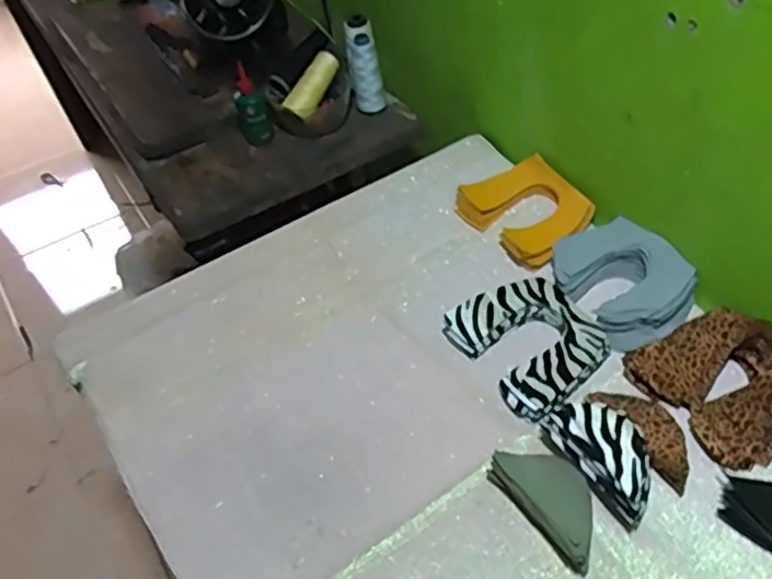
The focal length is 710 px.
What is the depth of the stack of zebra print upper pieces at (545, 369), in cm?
76.8
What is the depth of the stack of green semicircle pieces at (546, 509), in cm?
64.1
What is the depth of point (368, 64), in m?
1.04
